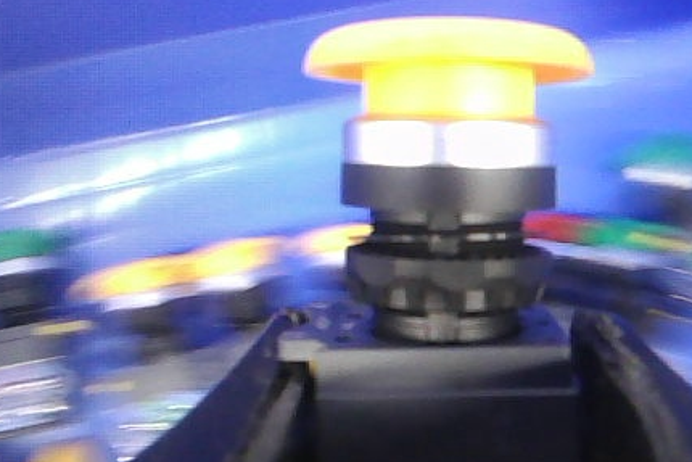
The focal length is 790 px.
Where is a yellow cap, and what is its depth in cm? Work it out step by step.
Position in the image: (420, 66)
Opposite edges: (304, 67), (593, 67)
Span in pixels = 593 - 304 = 289 px
Physical span: about 3.6 cm
Depth = focal length * physical span / span in pixels = 790 * 3.6 / 289 = 9.8 cm
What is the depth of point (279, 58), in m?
0.380
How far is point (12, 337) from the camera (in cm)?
30.1
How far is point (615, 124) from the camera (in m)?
0.377
